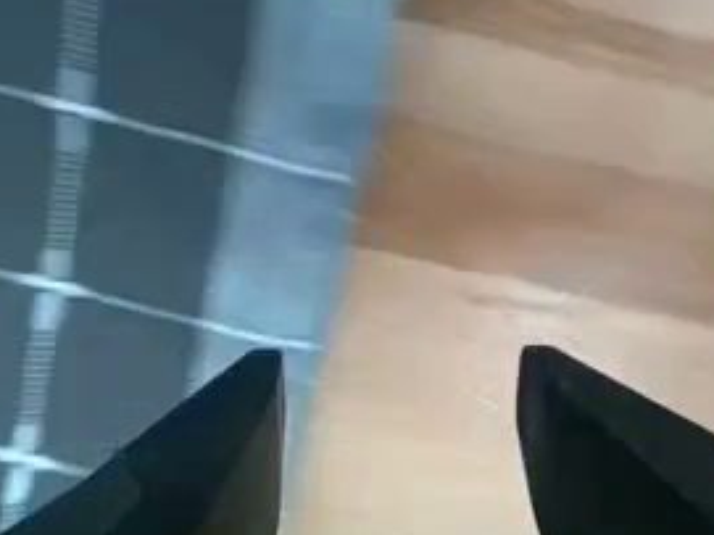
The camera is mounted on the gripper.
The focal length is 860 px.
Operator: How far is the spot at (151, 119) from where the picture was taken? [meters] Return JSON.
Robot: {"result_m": 0.155}
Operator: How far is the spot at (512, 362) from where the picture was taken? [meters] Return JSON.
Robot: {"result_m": 0.174}
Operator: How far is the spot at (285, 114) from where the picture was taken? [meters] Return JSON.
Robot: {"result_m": 0.156}
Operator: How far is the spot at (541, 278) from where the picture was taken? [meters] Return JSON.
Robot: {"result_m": 0.169}
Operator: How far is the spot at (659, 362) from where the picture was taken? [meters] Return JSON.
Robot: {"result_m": 0.175}
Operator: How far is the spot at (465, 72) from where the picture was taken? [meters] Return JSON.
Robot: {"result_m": 0.158}
